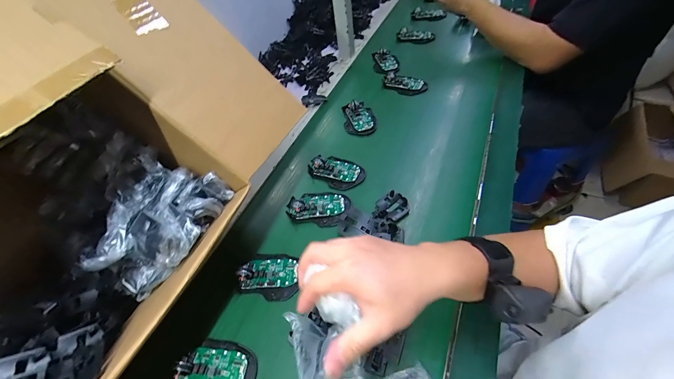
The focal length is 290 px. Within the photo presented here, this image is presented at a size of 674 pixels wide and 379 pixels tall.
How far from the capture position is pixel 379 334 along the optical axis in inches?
9.89

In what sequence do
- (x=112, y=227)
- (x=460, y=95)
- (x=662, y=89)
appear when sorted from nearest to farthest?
(x=112, y=227) → (x=460, y=95) → (x=662, y=89)

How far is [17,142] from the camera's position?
15.18 inches

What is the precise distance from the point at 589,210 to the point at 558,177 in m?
0.335

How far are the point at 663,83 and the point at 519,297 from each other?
2.047 m

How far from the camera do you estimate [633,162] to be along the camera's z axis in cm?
120.9

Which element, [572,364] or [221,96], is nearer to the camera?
[572,364]

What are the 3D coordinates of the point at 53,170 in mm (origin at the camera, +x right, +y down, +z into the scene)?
(-397, -27, 403)

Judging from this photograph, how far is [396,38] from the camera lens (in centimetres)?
87.8

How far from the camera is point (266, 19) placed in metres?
1.045

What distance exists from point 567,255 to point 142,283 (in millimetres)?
525

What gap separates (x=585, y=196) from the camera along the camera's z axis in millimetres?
1242

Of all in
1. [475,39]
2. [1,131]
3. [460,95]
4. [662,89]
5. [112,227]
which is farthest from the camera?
[662,89]

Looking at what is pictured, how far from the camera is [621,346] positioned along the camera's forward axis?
0.215m

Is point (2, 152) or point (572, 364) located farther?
point (2, 152)

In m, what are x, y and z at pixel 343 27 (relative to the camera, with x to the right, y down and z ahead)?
(0.017, -0.456, 0.807)

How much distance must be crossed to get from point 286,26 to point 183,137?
816 mm

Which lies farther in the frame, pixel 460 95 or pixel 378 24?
pixel 378 24

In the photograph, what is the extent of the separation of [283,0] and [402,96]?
635mm

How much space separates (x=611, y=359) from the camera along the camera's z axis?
0.707 feet

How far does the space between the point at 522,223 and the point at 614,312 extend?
1.028 m

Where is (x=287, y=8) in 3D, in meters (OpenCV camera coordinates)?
(-0.174, -0.631, 1.002)

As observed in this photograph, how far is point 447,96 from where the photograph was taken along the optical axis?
0.704 m
